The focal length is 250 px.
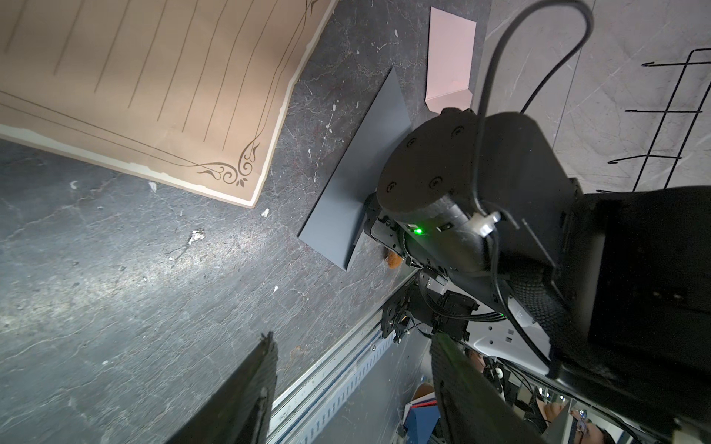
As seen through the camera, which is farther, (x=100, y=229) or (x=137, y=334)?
(x=137, y=334)

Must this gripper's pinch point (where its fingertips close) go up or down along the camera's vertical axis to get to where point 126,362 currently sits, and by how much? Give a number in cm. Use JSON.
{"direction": "down", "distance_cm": 3.4}

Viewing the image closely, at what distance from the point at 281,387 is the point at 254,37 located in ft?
1.01

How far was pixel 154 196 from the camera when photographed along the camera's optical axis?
14.2 centimetres

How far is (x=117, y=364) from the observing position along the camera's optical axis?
0.15 metres

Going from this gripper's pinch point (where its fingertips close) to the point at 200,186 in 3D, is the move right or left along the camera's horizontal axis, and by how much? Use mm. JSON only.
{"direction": "left", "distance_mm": 99}

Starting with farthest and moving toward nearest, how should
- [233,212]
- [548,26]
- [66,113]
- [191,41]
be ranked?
[548,26], [233,212], [191,41], [66,113]

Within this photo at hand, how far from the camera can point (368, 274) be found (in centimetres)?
37.1

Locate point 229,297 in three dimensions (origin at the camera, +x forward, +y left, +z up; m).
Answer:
(0.195, 0.098, -0.063)

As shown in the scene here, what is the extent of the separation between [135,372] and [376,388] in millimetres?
459

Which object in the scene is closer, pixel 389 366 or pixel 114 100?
pixel 114 100

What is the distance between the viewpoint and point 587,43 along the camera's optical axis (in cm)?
52.2

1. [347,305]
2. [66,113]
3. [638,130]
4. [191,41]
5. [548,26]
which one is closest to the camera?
[66,113]

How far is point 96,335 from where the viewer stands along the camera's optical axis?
135mm

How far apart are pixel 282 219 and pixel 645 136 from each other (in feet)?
2.35

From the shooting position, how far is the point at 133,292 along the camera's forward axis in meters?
0.14

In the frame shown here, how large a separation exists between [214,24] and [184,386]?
0.755 ft

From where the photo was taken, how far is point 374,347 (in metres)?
0.44

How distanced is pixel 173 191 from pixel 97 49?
69 mm

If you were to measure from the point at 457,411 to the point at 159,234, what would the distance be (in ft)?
0.56

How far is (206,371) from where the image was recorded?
194 mm

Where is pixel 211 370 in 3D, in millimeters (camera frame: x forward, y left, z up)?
(197, 113, -118)

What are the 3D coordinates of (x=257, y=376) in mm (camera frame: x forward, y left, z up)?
(78, 31, -48)

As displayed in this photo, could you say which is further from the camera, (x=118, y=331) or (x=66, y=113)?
(x=118, y=331)

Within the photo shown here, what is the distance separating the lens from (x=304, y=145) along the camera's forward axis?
8.63 inches

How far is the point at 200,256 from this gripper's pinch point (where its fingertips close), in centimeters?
13.2

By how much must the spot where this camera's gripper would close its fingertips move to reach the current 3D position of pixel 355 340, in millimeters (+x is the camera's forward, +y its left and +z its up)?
(292, -2, -137)
